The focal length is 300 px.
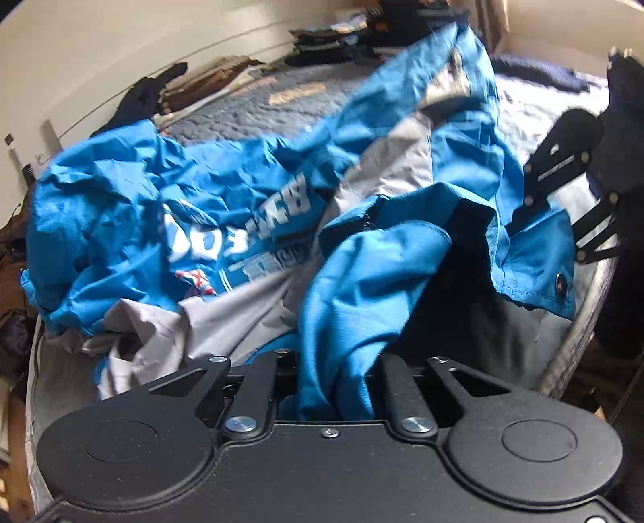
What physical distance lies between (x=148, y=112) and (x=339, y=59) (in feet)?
3.023

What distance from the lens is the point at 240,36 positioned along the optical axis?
144.7 centimetres

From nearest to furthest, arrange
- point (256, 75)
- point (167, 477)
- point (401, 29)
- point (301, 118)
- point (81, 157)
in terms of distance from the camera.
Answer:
point (167, 477) → point (81, 157) → point (301, 118) → point (401, 29) → point (256, 75)

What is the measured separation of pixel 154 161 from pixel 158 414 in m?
0.314

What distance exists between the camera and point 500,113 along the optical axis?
455 mm

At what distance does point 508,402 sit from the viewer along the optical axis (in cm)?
6.5

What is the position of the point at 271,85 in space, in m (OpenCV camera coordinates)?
(-0.251, -0.765, 1.118)

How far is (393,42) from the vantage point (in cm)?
84.0

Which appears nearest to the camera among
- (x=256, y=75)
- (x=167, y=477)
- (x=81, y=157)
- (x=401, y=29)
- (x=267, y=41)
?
(x=167, y=477)

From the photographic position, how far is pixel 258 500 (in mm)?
41

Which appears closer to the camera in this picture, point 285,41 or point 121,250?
point 121,250

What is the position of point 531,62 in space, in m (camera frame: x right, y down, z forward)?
(0.612, -0.604, 0.589)

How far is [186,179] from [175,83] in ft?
4.010

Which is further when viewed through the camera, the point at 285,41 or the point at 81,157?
the point at 285,41

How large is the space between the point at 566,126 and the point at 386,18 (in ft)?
3.252

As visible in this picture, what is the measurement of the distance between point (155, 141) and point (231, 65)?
1.384 meters

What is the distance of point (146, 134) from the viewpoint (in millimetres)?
267

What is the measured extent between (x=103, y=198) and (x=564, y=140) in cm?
41.3

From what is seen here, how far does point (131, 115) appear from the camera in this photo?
102.7cm

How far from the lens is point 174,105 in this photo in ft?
3.708

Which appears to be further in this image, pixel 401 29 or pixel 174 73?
pixel 174 73

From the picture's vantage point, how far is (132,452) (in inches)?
1.75

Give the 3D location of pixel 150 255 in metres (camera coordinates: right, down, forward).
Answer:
(-0.169, -0.006, 0.248)
